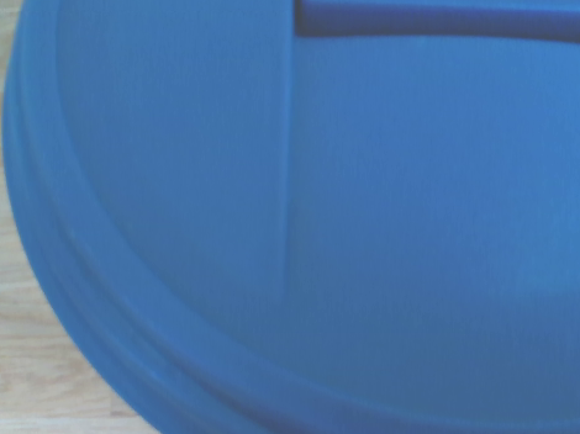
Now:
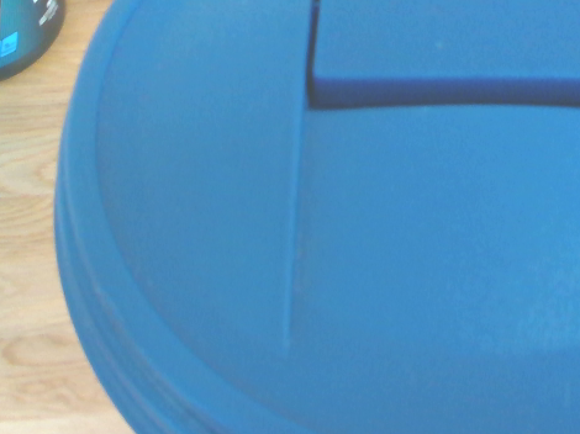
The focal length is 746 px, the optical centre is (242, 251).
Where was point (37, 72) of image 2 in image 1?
out of view
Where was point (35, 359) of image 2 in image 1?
out of view
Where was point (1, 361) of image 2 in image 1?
out of view
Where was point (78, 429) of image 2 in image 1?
out of view
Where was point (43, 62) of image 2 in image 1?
out of view
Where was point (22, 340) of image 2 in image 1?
out of view
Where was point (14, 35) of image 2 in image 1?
out of view
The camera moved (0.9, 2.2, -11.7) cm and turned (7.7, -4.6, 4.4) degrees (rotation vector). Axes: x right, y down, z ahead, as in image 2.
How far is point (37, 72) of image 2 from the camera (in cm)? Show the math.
In image 1: out of view, so can't triangulate
Estimated depth ≈ 53.5 cm
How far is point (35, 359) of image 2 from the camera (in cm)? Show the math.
In image 1: out of view, so can't triangulate
Estimated depth ≈ 42.2 cm
